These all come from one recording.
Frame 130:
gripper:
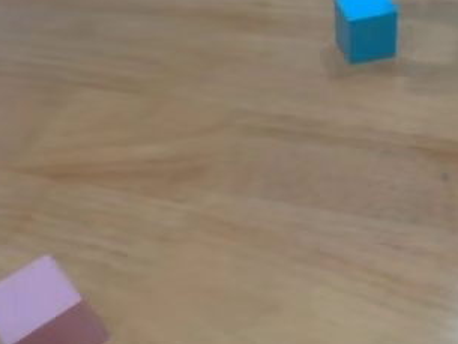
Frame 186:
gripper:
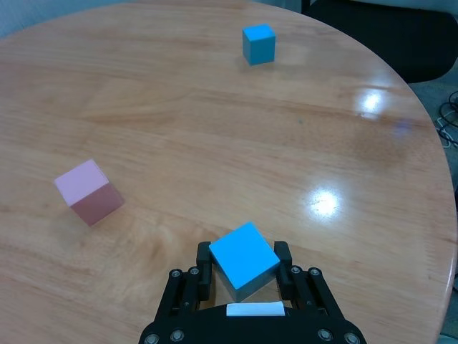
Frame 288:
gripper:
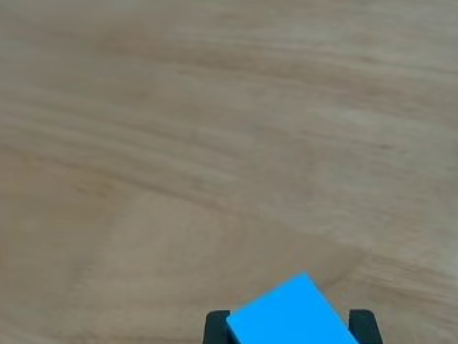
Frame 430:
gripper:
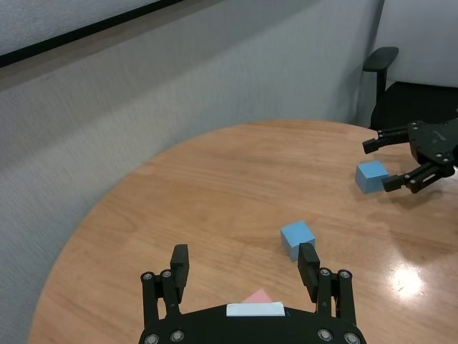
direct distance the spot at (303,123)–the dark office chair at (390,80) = 37.2 inches.
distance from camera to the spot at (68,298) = 13.8 inches.
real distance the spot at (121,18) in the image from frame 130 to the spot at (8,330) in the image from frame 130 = 10.6 inches.
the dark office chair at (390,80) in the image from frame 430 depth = 48.3 inches.
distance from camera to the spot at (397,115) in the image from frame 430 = 41.2 inches.
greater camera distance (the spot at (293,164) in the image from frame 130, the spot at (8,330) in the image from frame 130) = The spot at (293,164) in the image from frame 130.
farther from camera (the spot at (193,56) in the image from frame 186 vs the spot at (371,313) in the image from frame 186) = The spot at (193,56) in the image from frame 186.
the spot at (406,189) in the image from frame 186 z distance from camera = 8.4 inches.
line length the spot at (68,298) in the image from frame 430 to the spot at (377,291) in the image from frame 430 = 14.3 inches.
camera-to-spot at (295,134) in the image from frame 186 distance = 10.1 inches.
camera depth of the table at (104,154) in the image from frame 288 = 10.5 inches.
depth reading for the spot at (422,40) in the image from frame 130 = 14.4 inches.
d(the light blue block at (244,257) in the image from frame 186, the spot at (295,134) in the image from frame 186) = 5.5 inches.
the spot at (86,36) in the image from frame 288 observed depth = 12.9 inches.
